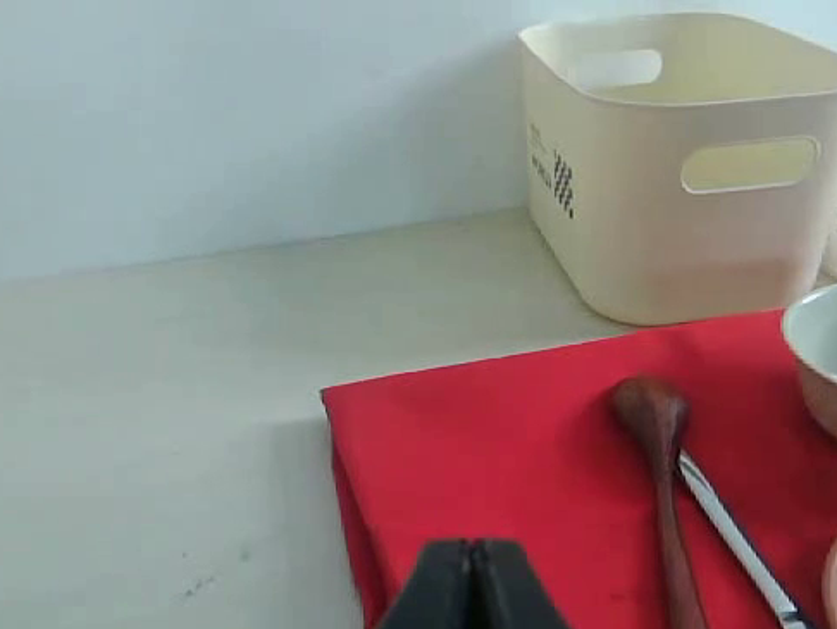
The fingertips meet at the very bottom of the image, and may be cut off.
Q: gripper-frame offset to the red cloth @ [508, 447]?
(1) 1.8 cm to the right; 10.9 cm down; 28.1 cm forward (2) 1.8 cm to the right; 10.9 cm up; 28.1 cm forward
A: (1)
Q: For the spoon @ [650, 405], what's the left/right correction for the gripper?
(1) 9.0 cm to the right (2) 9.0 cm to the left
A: (1)
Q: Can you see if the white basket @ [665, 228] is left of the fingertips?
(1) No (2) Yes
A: (1)
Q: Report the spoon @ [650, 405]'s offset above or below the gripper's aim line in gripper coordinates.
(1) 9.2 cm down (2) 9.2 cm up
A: (1)
